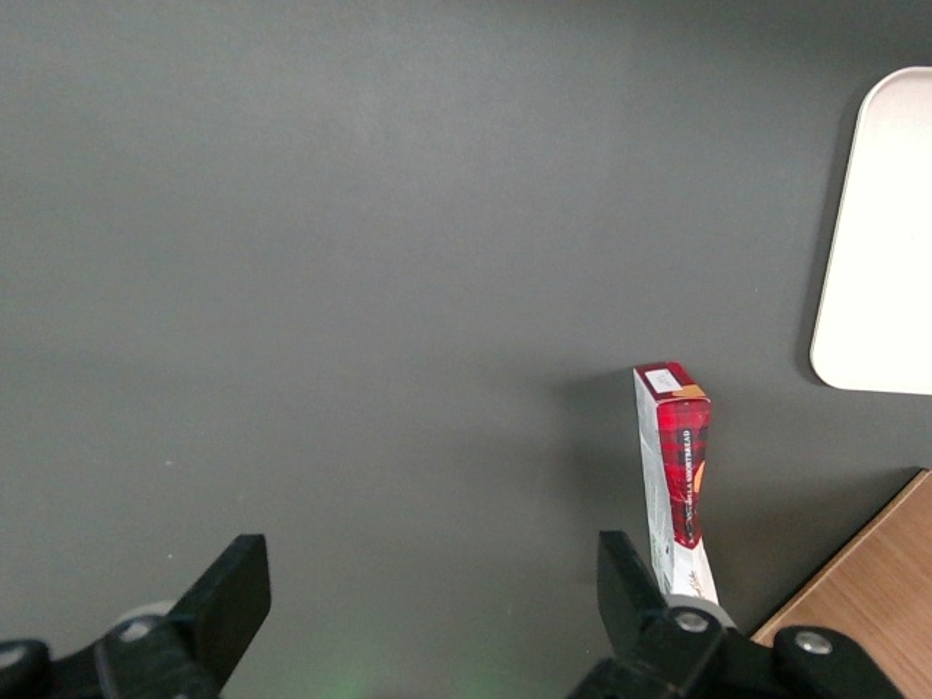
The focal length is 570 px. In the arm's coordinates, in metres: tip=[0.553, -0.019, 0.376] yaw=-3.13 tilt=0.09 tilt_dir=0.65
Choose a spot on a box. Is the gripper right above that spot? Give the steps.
Box: pixel (680, 472)
Where the gripper would land: (484, 325)
Offset right in the image: about 0.156 m
Offset up in the image: about -0.097 m
Image right, in the arm's axes = (cos(yaw), sin(yaw)) = (cos(-3.13), sin(-3.13)) = (-1.000, -0.012)
Image up, in the arm's axes = (-sin(yaw), cos(yaw)) = (0.012, -1.000)
Move = offset right * image right + offset up * image up = 0.156 * (-1.000, -0.012) + (-0.097) * (0.012, -1.000) = (-0.157, 0.095) m
Target = tip + move = (0.553, -0.019) + (-0.157, 0.095) = (0.396, 0.076) m
Distance to move = sqrt((-0.157)^2 + 0.095^2) = 0.184 m
Lined up (within 0.02 m)? 0.184 >= 0.02, so no
